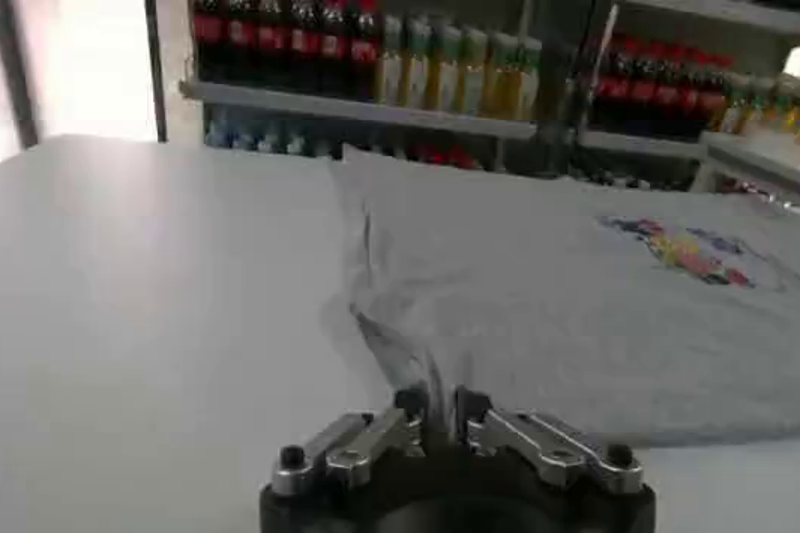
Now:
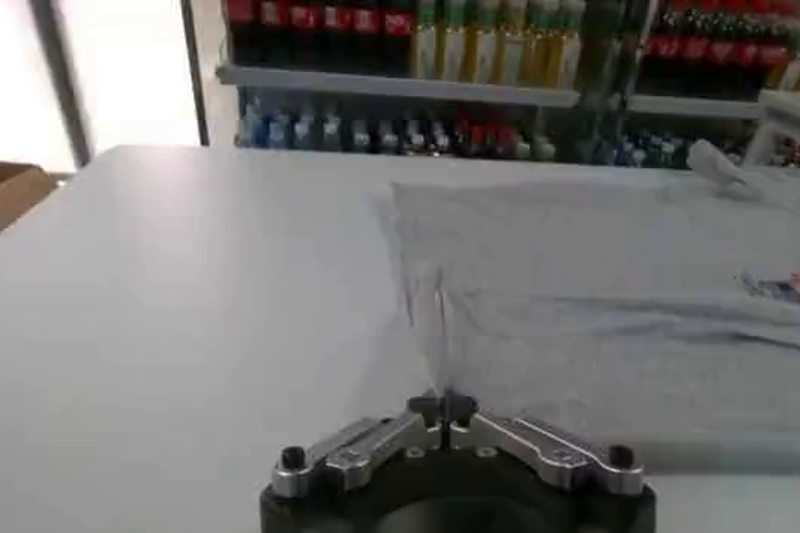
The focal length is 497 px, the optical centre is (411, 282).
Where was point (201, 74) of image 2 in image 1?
[164, 88]
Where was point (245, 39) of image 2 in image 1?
[211, 57]
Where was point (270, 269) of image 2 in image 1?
[210, 250]
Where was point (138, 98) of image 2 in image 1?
[99, 112]
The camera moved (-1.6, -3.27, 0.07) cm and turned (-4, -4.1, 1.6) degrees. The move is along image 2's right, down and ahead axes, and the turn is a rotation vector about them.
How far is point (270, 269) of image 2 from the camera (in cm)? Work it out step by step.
Match in image 1: (210, 250)
Lens distortion: small
With the camera's turn undone = (210, 250) rotated by (4, 4.1, -1.6) degrees = (248, 221)
Parallax in y = 221 - 269 = -48 px
Pixels from centre = 221 - 282 = -61 px
Depth = (focal length × move down - pixels from centre × move ahead) / parallax = (497 × (-3.27) - (-61) × 0.07) / (-48) = (-1625.19 - (-4.27)) / (-48) = -1620.92 / (-48) = 33.8 cm
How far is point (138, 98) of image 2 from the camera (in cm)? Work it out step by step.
Match in image 1: (99, 112)
Lens distortion: small
With the camera's turn undone = (99, 112) rotated by (4, 4.1, -1.6) degrees = (134, 89)
Parallax in y = 89 - 98 = -9 px, too small to triangulate
Depth ≈ 172.5 cm
